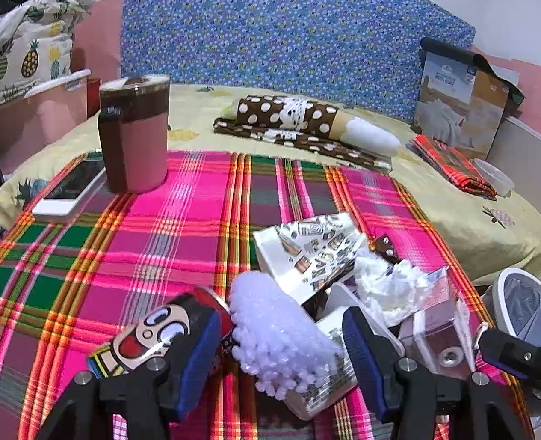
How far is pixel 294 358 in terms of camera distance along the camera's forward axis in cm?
8.7

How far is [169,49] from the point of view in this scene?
105.5 centimetres

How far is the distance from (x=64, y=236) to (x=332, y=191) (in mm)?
335

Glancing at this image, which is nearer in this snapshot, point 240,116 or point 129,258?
point 129,258

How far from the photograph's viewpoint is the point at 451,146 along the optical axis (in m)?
0.993

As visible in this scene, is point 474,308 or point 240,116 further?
point 240,116

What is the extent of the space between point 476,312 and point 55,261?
43.9 cm

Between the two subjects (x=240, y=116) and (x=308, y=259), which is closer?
(x=308, y=259)

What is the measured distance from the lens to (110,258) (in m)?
0.209

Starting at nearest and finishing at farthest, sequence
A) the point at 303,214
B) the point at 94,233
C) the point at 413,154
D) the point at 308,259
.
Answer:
the point at 308,259
the point at 94,233
the point at 303,214
the point at 413,154

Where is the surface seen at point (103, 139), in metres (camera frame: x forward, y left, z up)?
(0.210, 0.161, 0.081)

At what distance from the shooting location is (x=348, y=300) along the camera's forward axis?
14.8cm

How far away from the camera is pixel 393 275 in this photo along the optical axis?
14.2 cm

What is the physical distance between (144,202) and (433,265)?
34.6 cm

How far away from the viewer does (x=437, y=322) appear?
11.3cm

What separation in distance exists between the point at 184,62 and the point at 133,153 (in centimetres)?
115.3

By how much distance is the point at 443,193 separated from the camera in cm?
63.3

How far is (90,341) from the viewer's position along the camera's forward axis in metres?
0.144

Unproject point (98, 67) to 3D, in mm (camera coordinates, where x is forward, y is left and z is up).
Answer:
(1017, 919, 840)

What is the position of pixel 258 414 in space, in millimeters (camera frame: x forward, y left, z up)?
(128, 9, -116)

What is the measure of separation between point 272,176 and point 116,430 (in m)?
0.335

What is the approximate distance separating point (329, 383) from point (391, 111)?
1.517 m

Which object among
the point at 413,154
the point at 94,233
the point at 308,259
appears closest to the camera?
the point at 308,259
